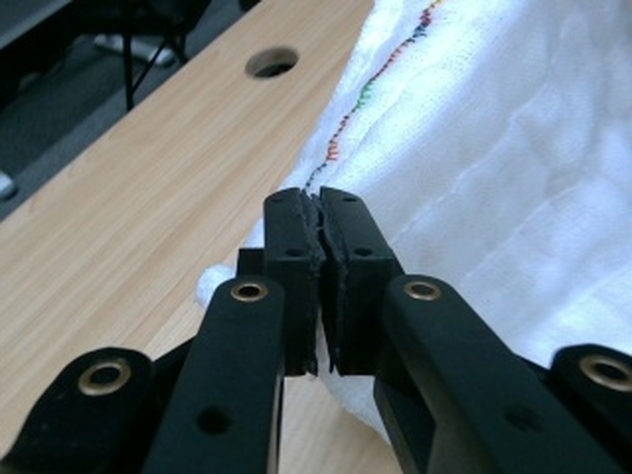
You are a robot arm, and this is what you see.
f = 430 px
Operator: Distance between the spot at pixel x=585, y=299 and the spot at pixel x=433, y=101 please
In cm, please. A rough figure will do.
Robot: 12 centimeters or so.
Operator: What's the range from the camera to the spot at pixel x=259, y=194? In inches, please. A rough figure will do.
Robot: I'd say 12 inches.
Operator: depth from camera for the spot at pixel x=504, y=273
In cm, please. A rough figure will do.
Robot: Approximately 18 centimeters.
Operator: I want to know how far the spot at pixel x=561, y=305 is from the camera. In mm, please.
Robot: About 188 millimeters.
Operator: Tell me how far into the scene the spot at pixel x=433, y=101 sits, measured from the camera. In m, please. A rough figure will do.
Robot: I'd estimate 0.13 meters.
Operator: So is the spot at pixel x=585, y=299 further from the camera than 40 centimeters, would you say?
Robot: No
